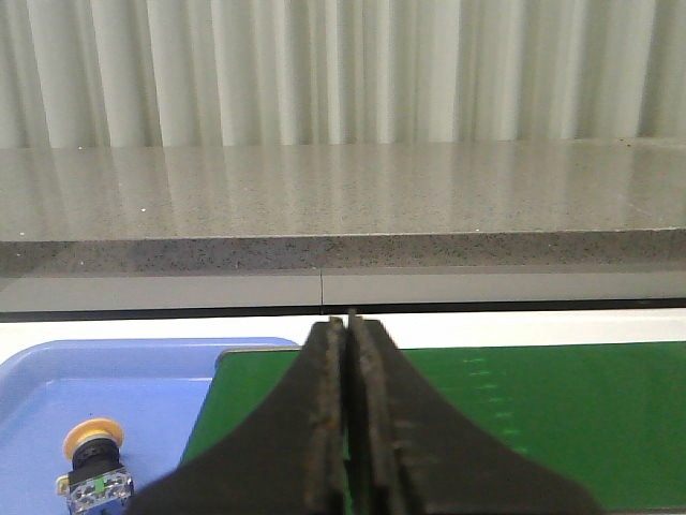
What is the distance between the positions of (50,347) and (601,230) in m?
0.55

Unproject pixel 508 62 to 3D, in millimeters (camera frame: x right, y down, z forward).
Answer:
(314, -325, 1008)

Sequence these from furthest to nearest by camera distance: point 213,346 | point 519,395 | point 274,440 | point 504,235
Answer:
point 504,235
point 213,346
point 519,395
point 274,440

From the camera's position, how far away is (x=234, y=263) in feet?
1.89

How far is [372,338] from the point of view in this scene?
0.11 metres

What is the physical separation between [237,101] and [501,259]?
685 millimetres

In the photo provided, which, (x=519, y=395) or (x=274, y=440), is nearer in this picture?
(x=274, y=440)

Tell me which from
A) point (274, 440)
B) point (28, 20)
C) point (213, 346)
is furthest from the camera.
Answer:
point (28, 20)

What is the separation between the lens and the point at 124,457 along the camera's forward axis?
0.39m

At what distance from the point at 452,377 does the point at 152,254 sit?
14.10 inches

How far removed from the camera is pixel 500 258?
57.1cm

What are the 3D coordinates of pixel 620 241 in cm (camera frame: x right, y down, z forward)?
(29.5, 0.9, 56.6)

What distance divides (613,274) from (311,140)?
0.66 meters

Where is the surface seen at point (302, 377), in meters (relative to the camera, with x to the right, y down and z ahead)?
(-0.007, 0.025, 0.093)

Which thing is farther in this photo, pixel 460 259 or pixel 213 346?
pixel 460 259

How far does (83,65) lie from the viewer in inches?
40.97

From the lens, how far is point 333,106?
3.428ft

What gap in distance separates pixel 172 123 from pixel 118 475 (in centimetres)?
85.9

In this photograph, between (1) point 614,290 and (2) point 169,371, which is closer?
(2) point 169,371

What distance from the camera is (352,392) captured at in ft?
0.35

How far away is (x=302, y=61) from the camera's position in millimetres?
1036

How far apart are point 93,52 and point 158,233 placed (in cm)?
64.2

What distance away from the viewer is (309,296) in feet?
1.95
